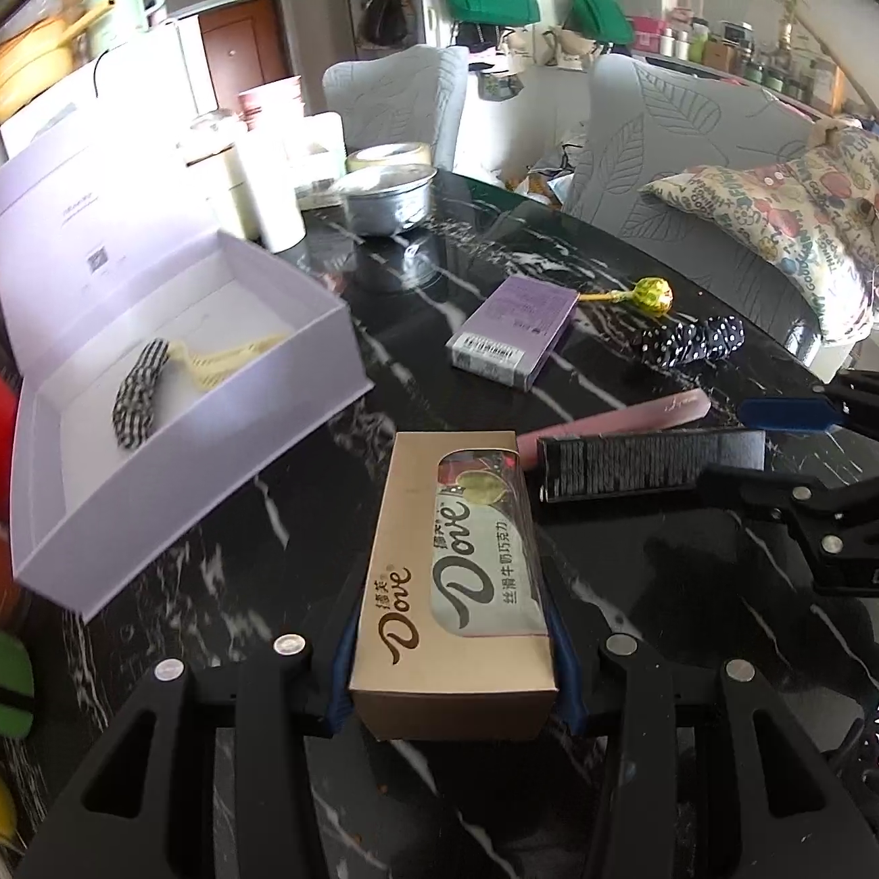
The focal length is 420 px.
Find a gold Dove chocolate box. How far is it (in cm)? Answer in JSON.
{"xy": [454, 645], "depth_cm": 8.3}
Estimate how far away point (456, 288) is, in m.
0.282
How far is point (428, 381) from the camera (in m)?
0.229
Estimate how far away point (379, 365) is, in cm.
24.0
